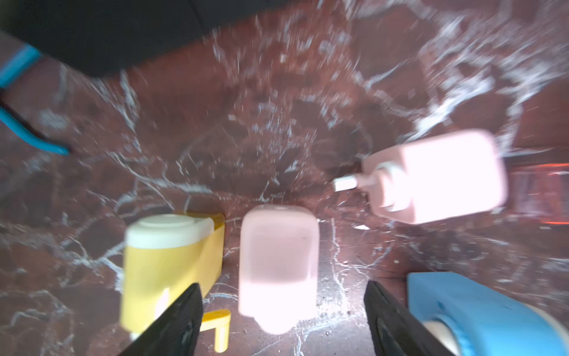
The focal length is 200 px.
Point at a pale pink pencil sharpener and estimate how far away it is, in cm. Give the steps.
Position in the image: (279, 229)
Opposite edges: (239, 268), (317, 271)
Size in the image = sqrt((317 - 239)^2 + (271 - 268)^2) = 78 px
Real size ≈ 5.1 cm
Distance from the camera = focal length * real size / size in the image = 200 * 5.1 / 78 = 13.1 cm
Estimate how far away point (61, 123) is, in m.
0.21
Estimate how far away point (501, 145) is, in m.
0.21
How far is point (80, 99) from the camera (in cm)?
21.5
